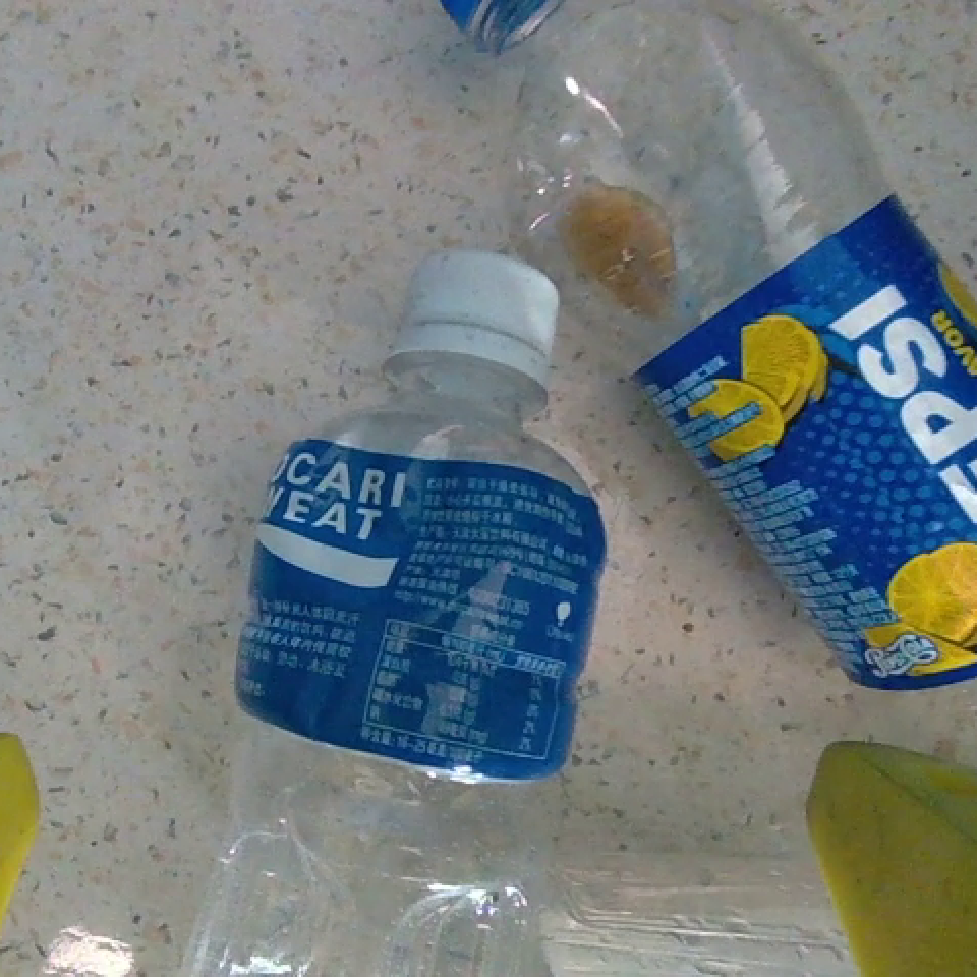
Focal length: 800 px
Scanning the image from left to right, is the blue-labelled bottle at <422, 631> passed before the Pepsi bottle at <837, 428>? Answer: Yes
Which way, left or right in the camera's view, would the Pepsi bottle at <837, 428> move if kicked on the side turned away from the blue-labelled bottle at <422, 631>? Answer: Left
Cropping in from just one edge, from which edge, top or bottom, would the blue-labelled bottle at <422, 631> survive longer than the Pepsi bottle at <837, 428>? Answer: Top
